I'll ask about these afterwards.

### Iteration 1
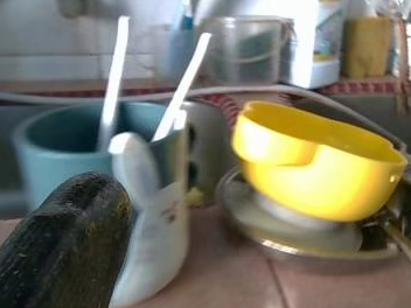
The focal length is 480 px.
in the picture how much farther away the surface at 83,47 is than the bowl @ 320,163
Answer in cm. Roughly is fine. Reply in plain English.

44 cm more distance.

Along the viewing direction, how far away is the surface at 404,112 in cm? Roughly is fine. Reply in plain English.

69 cm from the camera.


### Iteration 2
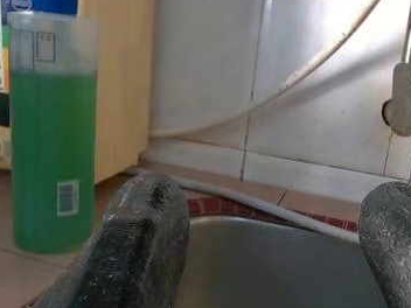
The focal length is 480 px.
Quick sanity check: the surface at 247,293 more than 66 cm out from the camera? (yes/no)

No

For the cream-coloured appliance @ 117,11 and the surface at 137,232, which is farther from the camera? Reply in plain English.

The cream-coloured appliance @ 117,11, I'd say.


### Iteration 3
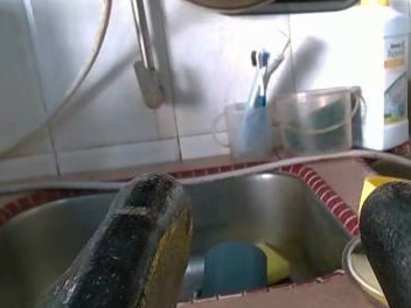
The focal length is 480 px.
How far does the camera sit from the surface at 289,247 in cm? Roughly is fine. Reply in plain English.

Estimated at 65 cm.

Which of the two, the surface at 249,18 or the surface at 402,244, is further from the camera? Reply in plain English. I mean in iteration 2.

Looks like the surface at 249,18.

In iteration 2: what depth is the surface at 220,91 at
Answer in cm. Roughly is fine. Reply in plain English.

Its depth is about 54 cm.

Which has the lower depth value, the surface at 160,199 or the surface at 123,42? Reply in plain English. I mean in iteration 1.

Closer: the surface at 160,199

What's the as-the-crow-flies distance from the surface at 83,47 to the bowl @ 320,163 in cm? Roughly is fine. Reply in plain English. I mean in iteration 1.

Around 52 cm, point to point.

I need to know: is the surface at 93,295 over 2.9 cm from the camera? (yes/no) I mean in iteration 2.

Yes

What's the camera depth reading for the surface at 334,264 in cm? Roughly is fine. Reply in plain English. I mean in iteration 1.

Looks like 26 cm.

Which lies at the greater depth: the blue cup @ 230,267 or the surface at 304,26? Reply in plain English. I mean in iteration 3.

It's the surface at 304,26.

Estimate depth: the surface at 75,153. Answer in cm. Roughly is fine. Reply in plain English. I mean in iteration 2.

The surface at 75,153 sits about 34 cm away.

